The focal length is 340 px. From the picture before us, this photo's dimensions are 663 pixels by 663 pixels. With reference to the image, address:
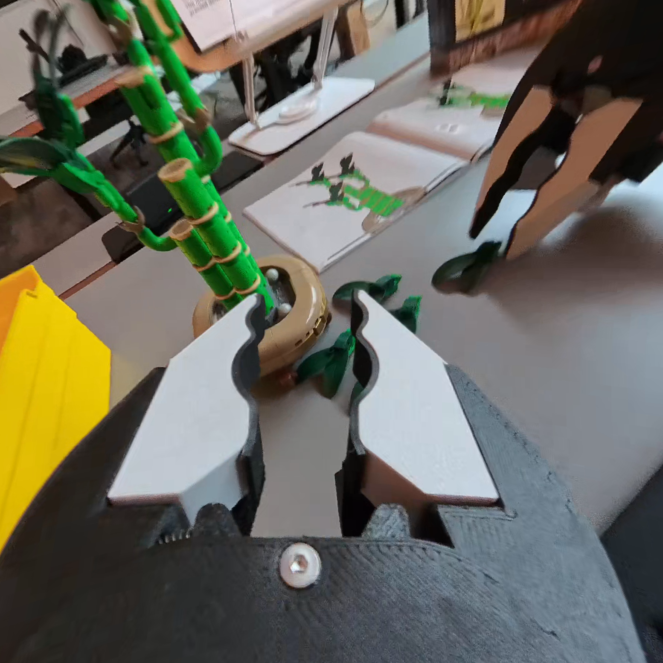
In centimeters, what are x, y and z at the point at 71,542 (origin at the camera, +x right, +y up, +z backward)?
(-4.3, -3.5, -5.5)

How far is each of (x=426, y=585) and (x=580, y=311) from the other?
0.766 ft

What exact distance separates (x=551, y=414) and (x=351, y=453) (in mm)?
167

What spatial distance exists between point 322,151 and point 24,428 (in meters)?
0.438

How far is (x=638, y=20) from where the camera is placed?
190mm

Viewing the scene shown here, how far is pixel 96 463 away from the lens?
66 mm

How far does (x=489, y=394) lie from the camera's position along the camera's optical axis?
211mm

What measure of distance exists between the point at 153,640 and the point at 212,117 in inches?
150.66

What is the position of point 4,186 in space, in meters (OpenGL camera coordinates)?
(-3.729, 1.662, -3.633)

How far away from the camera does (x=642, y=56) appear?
187 millimetres

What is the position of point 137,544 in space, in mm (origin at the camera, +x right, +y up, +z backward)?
(-32, -35, -55)

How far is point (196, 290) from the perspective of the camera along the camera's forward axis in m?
0.351

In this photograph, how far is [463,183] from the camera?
0.339 meters

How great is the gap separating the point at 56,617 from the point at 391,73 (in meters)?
0.711

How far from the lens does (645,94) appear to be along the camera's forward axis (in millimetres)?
190

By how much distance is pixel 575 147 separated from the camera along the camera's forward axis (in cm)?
21.4

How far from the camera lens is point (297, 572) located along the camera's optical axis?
54mm

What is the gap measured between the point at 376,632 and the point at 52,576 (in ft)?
0.160
